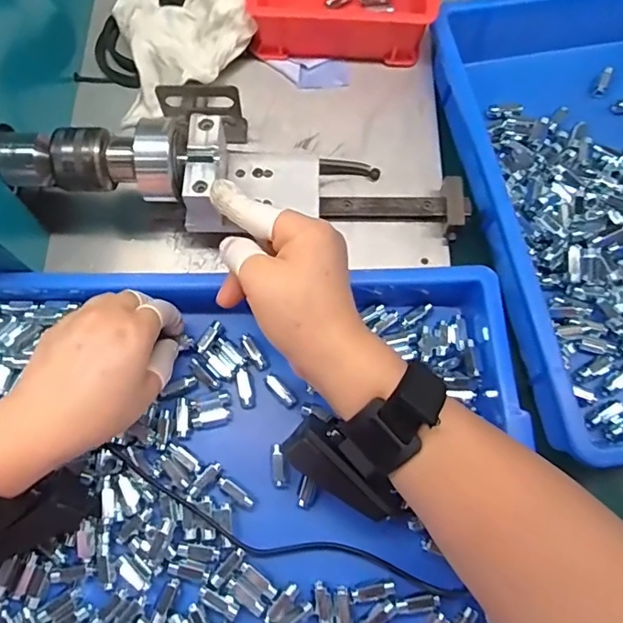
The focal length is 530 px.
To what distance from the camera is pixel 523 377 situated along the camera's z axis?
393 mm

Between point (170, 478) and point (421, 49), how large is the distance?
402 millimetres

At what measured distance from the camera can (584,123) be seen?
464mm

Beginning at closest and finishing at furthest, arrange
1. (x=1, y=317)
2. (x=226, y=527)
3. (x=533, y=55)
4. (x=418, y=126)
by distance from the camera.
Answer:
(x=226, y=527), (x=1, y=317), (x=418, y=126), (x=533, y=55)

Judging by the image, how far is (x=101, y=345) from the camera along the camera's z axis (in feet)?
1.002

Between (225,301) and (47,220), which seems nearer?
(225,301)

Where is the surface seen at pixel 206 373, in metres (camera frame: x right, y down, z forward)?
(-0.078, 0.045, 0.386)

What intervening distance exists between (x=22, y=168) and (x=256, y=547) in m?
0.292

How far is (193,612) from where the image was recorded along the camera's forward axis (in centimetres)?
33.6

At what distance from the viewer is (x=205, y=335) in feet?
1.293

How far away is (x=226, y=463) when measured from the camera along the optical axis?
1.230 ft

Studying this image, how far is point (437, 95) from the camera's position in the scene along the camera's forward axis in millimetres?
462

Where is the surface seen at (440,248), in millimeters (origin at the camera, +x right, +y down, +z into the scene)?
(95, -47, 406)

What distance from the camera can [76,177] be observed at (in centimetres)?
33.3

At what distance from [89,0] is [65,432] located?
1.341ft

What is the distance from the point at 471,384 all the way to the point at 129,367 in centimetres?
23.0

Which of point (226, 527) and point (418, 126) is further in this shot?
point (418, 126)

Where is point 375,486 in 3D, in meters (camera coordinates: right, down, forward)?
(0.036, 0.102, 0.316)

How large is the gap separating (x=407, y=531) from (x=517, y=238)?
21.0 centimetres

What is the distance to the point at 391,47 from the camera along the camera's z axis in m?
0.445

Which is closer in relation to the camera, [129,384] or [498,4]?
[129,384]

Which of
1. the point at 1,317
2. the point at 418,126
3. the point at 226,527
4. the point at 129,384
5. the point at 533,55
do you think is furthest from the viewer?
the point at 533,55

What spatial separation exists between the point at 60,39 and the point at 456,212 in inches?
14.95
